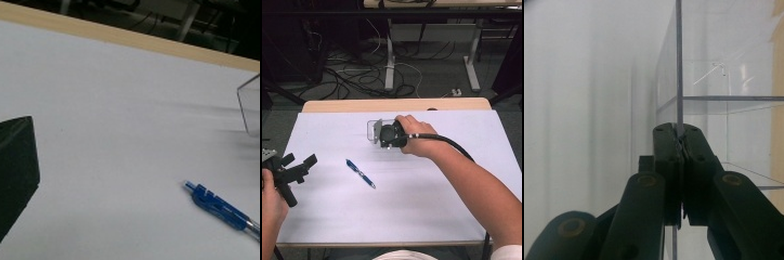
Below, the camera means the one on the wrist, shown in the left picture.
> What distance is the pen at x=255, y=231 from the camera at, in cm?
23.0cm or so.
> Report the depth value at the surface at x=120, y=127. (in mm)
About 281mm.
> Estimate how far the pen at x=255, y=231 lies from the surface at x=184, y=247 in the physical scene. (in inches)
Somewhere around 2.6in.
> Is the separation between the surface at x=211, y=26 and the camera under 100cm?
No
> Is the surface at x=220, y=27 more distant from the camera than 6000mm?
No
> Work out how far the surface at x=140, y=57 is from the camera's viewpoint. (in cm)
Looks like 39.5cm.
